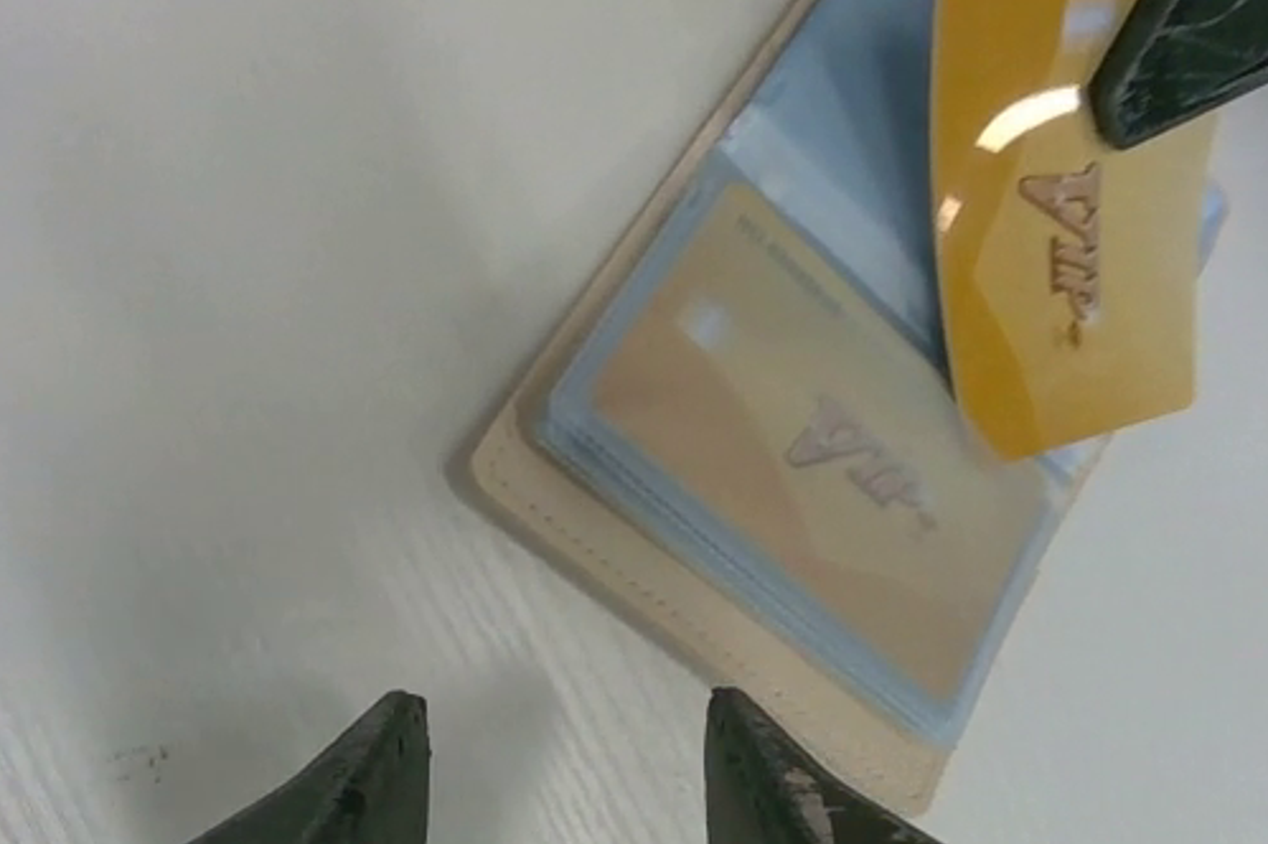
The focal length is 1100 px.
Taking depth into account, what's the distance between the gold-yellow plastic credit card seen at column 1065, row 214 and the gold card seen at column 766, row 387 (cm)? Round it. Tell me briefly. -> Looks like 6 cm.
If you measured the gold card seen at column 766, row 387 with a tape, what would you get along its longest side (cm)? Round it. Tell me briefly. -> Maybe 9 cm.
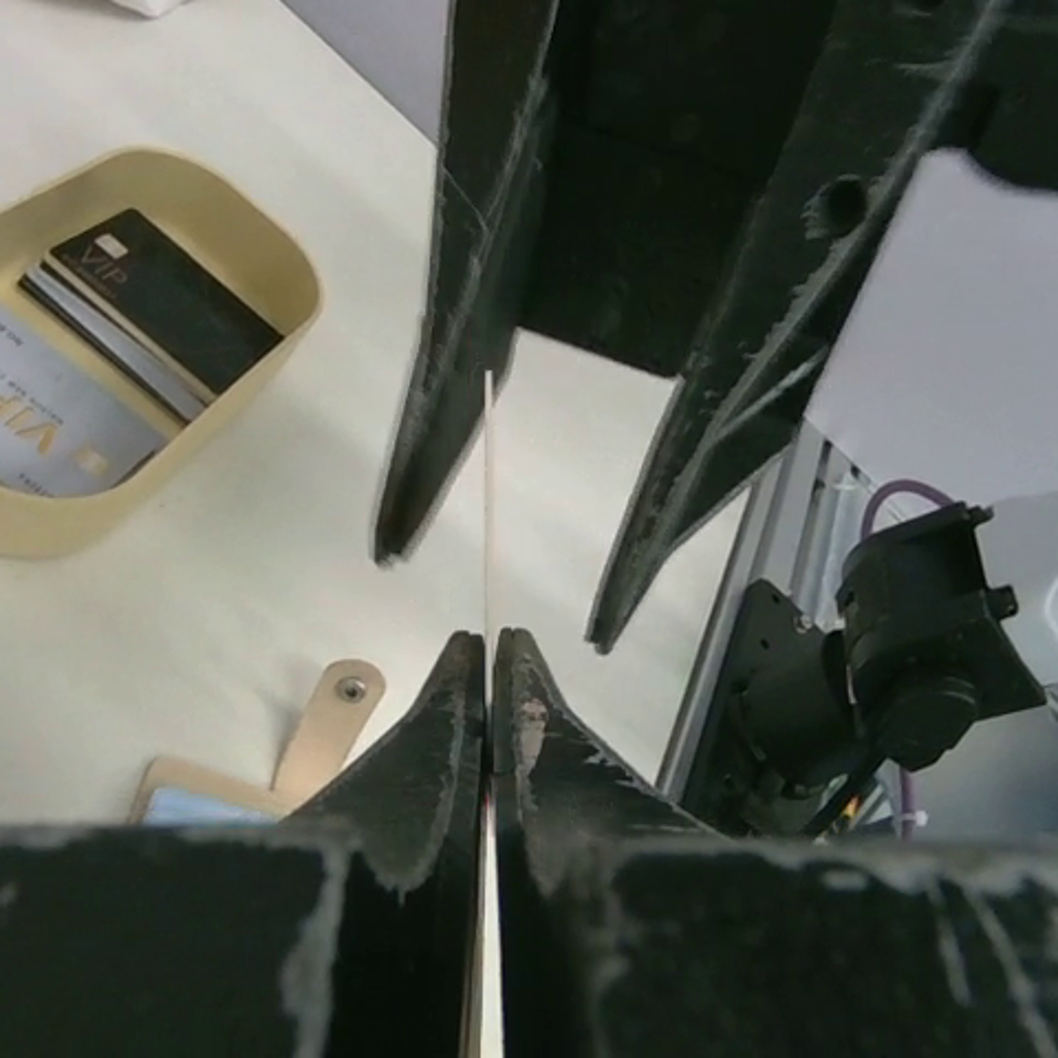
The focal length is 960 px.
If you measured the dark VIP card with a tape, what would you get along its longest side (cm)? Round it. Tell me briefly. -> Maybe 8 cm.
